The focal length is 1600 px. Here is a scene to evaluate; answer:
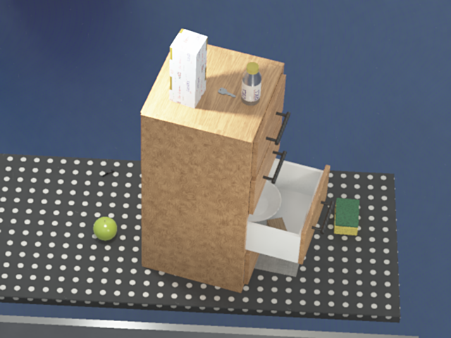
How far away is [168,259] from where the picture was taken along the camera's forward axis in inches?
167.83

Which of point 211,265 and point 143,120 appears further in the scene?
point 211,265

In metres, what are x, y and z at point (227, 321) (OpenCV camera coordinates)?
(0.006, 0.483, 5.071)

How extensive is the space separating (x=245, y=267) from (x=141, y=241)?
11.15 inches

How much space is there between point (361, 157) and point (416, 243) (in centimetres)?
41.0

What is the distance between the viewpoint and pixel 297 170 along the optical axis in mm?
4238

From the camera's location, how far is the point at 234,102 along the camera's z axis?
391.1cm

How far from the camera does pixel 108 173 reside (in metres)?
4.53

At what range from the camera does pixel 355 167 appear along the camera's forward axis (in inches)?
217.41

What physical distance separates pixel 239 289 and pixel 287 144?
139.2 centimetres

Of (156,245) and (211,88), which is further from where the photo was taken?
(156,245)

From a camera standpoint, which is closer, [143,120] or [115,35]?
[143,120]

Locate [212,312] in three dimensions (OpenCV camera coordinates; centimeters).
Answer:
(-3.5, 38.1, 425.7)

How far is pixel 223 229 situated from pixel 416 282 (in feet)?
4.21

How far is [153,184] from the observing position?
405.4 cm

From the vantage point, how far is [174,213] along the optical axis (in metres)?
4.11

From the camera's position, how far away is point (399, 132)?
5.64 metres
